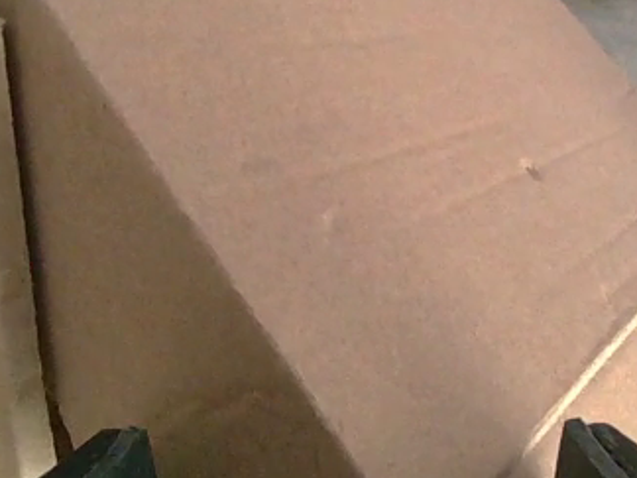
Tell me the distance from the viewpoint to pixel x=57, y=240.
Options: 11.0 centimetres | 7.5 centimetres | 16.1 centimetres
11.0 centimetres
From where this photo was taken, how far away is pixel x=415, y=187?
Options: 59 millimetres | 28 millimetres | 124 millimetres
124 millimetres
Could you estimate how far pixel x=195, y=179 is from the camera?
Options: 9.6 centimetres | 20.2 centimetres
9.6 centimetres
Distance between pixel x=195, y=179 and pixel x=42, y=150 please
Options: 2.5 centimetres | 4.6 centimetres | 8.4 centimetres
2.5 centimetres
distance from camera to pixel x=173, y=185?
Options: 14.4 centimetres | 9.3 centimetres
9.3 centimetres
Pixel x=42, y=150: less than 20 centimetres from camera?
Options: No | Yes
Yes
